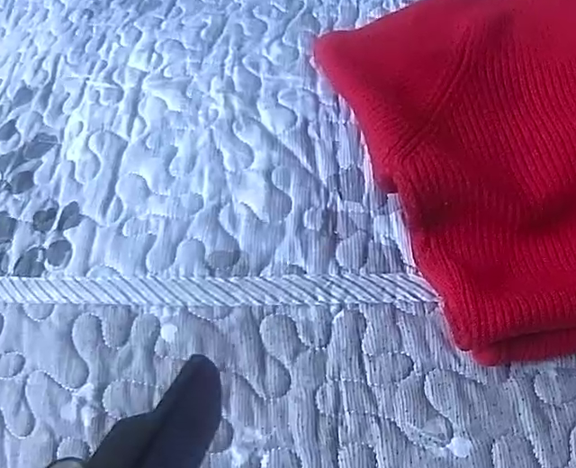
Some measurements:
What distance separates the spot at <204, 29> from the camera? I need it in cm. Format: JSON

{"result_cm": 40.7}

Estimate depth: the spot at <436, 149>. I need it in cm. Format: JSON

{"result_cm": 24.4}

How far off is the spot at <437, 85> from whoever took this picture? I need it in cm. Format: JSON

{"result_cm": 26.7}

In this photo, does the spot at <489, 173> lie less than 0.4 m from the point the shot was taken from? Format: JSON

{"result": true}

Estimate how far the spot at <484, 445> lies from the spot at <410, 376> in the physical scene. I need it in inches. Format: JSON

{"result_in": 1.8}

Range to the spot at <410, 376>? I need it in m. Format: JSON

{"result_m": 0.239}

